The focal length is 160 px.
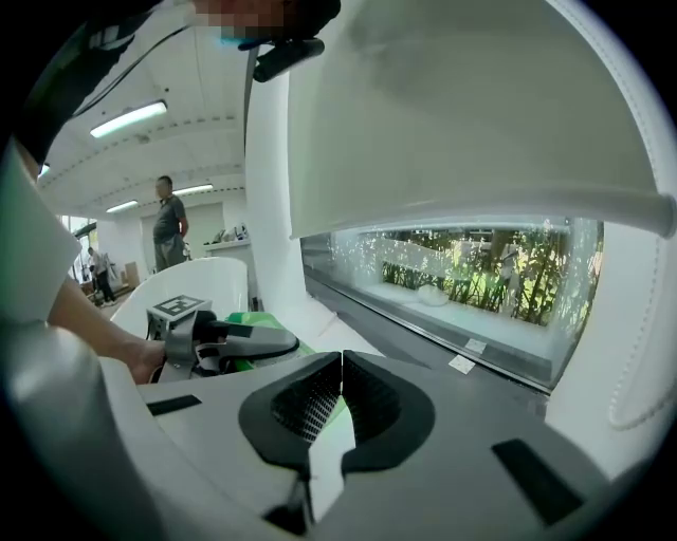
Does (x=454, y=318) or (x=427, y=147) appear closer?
(x=427, y=147)

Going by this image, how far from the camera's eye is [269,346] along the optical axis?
15.4 cm

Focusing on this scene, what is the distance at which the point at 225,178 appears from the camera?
3.76m

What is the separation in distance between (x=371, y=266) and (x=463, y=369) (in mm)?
588

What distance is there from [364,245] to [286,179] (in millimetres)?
494

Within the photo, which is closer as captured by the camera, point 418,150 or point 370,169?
point 418,150

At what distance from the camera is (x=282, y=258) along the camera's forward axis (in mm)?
716

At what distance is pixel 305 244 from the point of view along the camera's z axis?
1.36m

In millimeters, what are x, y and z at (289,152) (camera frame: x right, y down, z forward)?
(-223, -522, 585)

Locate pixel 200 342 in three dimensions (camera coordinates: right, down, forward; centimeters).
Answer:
(-18.3, 9.4, 15.8)

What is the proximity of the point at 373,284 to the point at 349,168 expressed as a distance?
61.6 centimetres

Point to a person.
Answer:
(168, 221)

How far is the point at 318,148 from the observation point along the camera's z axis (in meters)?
0.32

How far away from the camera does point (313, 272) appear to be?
50.19 inches

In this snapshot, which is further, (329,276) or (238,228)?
(238,228)

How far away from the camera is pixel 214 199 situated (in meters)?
4.24

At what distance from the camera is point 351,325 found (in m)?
0.52

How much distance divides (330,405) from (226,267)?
1.10 meters
